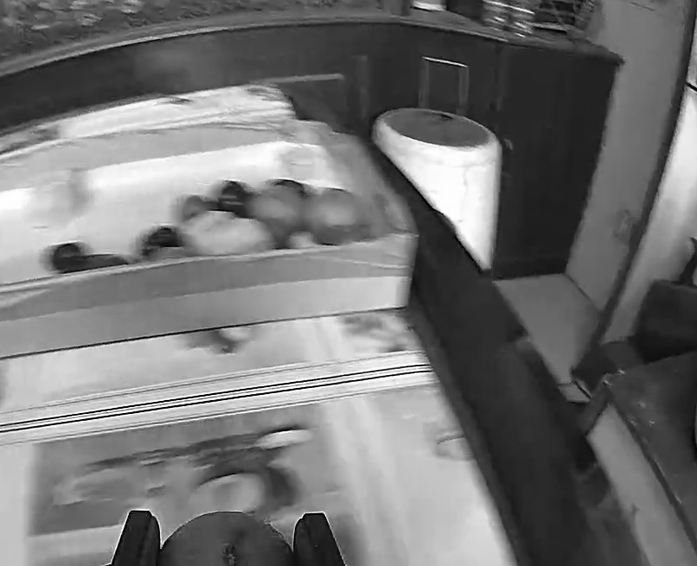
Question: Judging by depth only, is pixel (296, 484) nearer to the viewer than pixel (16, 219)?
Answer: yes

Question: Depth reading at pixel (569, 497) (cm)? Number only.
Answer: 18.8

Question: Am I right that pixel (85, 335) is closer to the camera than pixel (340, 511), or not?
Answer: no

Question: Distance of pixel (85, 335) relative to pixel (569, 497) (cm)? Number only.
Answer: 22.8

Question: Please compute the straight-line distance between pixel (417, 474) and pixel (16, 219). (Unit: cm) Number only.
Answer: 32.2

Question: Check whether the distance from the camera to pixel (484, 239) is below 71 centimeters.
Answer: no

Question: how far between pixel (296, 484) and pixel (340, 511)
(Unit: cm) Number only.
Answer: 2.0

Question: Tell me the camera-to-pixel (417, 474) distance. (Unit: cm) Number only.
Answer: 19.6

